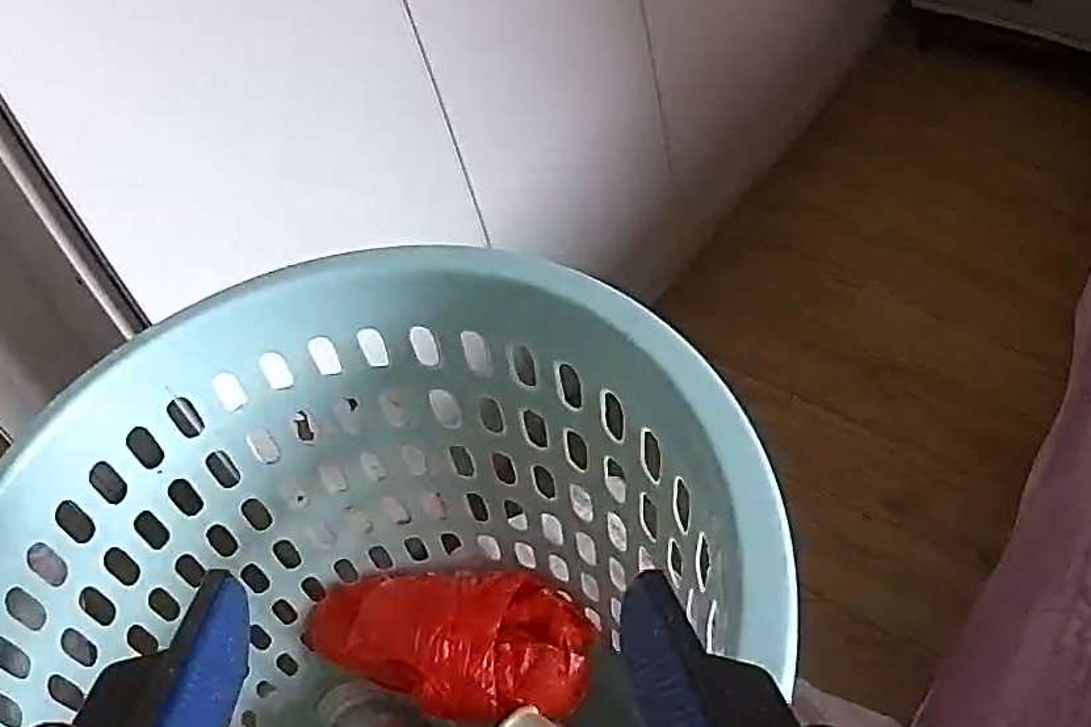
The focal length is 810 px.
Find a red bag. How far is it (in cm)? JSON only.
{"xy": [475, 647], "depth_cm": 33.5}
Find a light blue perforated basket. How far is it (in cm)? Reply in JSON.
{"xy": [351, 416], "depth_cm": 32.8}
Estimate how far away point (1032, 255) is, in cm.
103.9
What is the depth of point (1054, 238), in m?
1.040
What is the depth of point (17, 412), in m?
1.143
